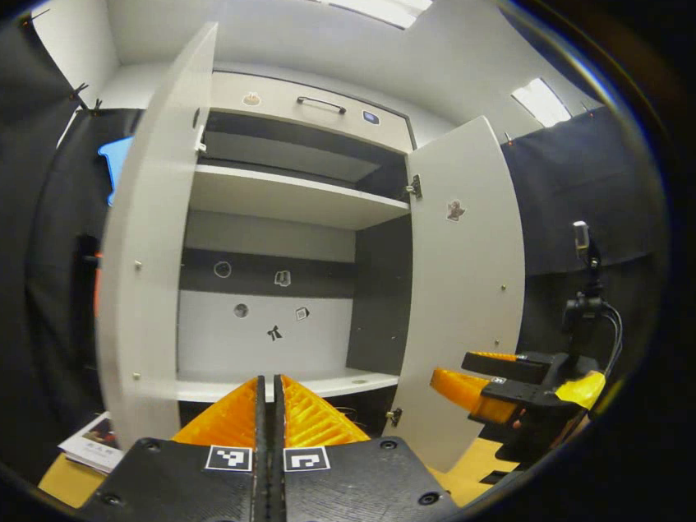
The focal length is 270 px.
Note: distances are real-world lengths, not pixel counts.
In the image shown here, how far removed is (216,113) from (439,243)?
0.476m

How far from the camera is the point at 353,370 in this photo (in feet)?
2.160

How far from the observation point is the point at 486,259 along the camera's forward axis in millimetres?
385

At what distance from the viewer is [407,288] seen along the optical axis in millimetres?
571

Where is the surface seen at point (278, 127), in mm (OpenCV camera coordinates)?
(-112, -281, 414)

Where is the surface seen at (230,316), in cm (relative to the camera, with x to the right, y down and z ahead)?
(-28.5, 15.8, 58.9)

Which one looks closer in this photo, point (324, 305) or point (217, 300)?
point (217, 300)

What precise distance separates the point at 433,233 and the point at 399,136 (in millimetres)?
250

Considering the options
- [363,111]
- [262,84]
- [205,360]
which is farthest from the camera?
[205,360]

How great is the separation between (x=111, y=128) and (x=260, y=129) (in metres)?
0.727

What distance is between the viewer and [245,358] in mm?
601

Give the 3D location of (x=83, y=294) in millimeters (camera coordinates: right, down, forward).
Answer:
(-744, 116, 461)

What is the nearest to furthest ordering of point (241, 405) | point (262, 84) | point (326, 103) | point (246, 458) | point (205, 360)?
point (246, 458), point (241, 405), point (262, 84), point (326, 103), point (205, 360)

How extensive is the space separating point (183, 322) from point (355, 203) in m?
0.510

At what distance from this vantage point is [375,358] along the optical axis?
2.072 ft

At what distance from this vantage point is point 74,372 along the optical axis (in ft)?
1.241

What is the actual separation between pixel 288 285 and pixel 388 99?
1.894 m

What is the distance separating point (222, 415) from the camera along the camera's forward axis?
0.088m

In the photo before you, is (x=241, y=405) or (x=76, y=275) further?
(x=76, y=275)

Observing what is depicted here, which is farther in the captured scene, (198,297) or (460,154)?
(198,297)

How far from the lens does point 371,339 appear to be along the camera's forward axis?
65.7 centimetres

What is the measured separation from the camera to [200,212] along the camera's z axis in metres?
0.552

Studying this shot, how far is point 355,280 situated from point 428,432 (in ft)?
1.609
